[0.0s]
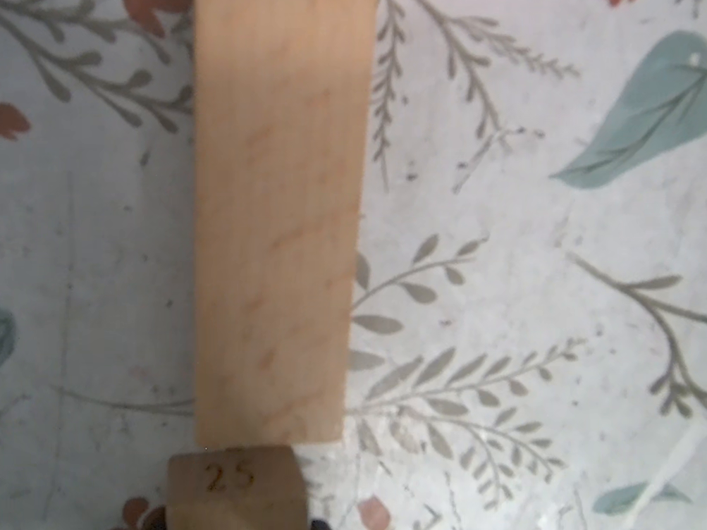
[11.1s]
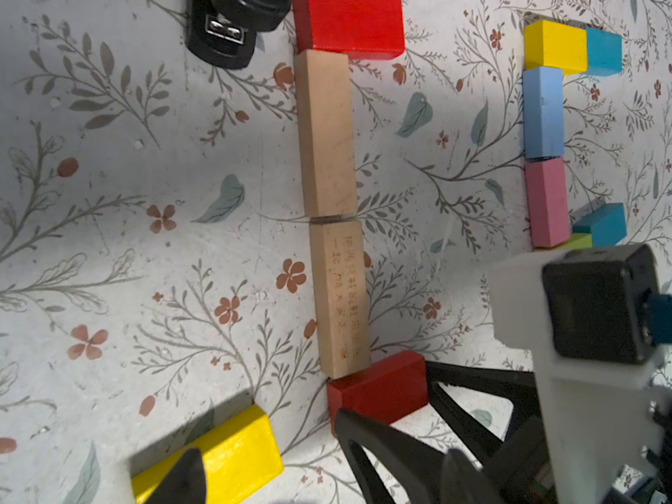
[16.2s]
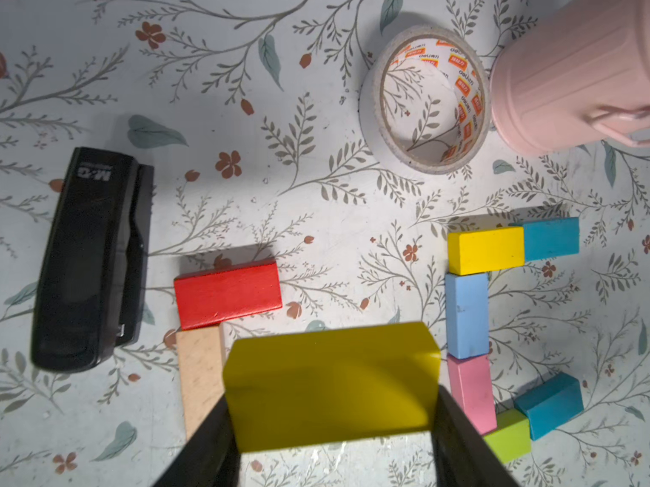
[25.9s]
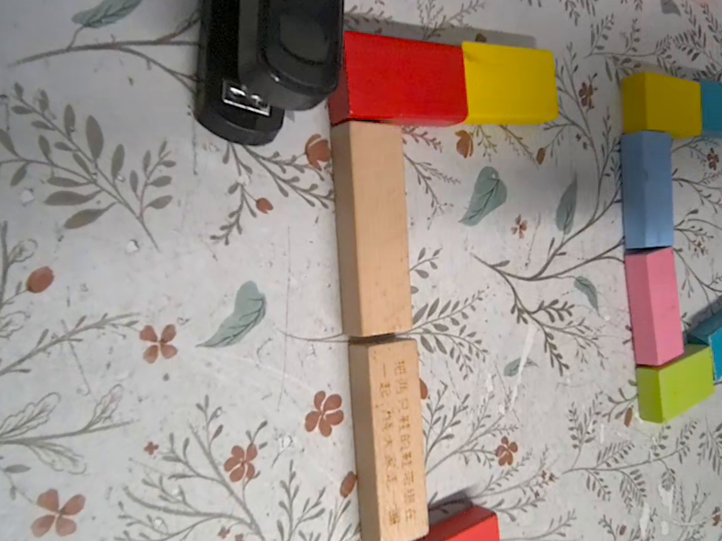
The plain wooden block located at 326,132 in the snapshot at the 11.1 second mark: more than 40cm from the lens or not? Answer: No
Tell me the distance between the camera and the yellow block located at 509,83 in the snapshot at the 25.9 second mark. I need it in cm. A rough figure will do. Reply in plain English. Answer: The yellow block located at 509,83 in the snapshot at the 25.9 second mark sits about 27cm away.
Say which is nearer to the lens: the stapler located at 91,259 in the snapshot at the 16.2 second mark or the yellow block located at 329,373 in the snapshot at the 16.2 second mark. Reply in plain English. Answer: The yellow block.
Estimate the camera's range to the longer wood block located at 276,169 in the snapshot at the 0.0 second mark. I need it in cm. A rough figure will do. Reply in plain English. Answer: 7cm, roughly.
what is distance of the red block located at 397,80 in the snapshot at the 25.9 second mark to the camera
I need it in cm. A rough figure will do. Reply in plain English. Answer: It's about 24cm away.
